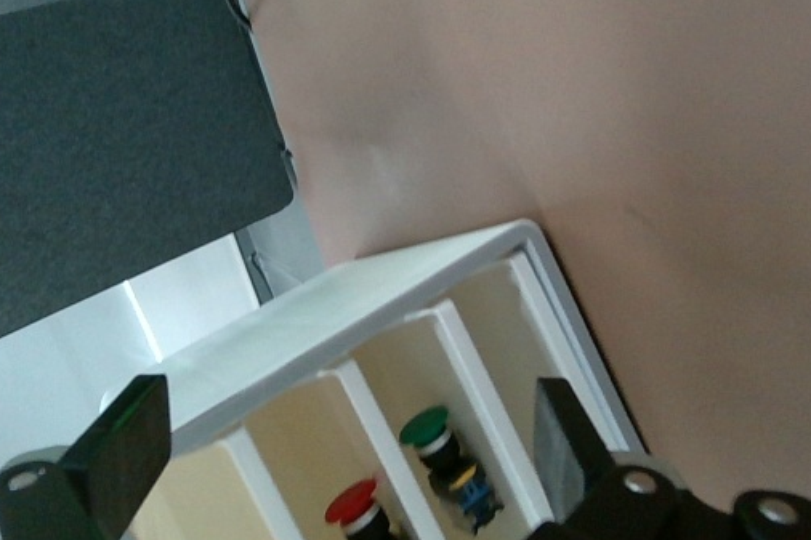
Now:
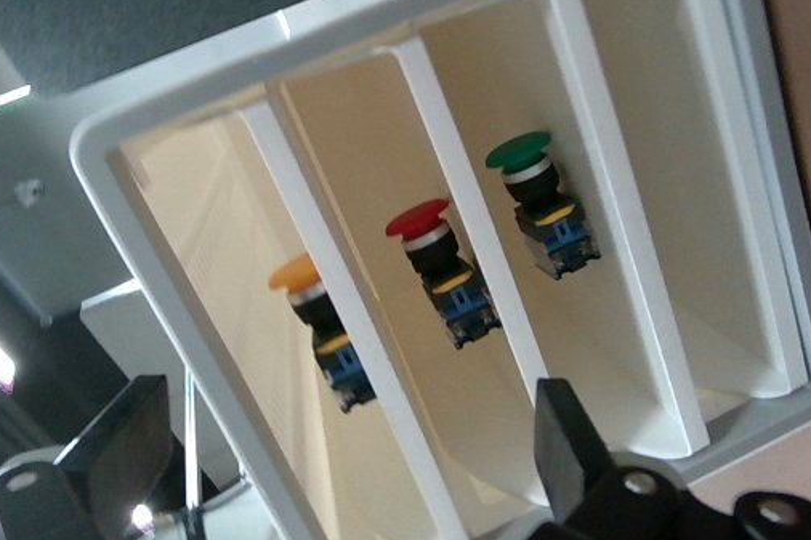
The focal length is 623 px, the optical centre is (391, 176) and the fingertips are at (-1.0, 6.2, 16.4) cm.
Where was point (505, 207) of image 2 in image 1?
[423, 477]
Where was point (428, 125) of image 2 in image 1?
[365, 424]
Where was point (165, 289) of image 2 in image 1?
out of view
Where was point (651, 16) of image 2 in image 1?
[504, 313]
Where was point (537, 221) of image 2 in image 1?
[451, 486]
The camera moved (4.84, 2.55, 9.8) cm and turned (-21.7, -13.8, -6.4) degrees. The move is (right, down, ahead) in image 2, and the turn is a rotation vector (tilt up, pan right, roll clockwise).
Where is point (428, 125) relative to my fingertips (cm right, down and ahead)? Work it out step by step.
In image 1: (365, 424)
Lens distortion: small
Without the rotation = (365, 424) rotated by (21.7, 13.8, 6.4) degrees = (501, 181)
Shift in x = 501 - 428 = 73 px
Pixels from centre = 501 - 391 = 110 px
Depth = (focal length * move right - pixels from centre * move ahead) / shift = (623 * 4.84 - 110 * 9.8) / 73 = (3015.32 - 1078) / 73 = 1937.32 / 73 = 26.5 cm
Right of the camera = (x - centre x) * depth / focal length = (428 - 391) * 26.5 / 623 = 1.6 cm
Down from the camera = (y - centre y) * depth / focal length = (125 - 176) * 26.5 / 623 = -2.2 cm
Offset = (right, down, depth) - fingertips = (1.6, -2.2, 26.5) - (-1.0, 6.2, 16.4) = (2.6, -8.4, 10.1) cm
If I closed now, would that point be between the fingertips? no
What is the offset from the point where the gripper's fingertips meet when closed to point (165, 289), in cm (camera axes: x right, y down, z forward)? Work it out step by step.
In image 1: out of view, so can't triangulate
Depth ~ 24.7 cm
Right of the camera = (x - centre x) * depth / focal length = (165 - 391) * 24.7 / 623 = -9.0 cm
Down from the camera = (y - centre y) * depth / focal length = (289 - 176) * 24.7 / 623 = 4.5 cm
Offset = (right, down, depth) - fingertips = (-9.0, 4.5, 24.7) - (-1.0, 6.2, 16.4) = (-8.0, -1.7, 8.3) cm
If I closed now, would that point be between the fingertips? no
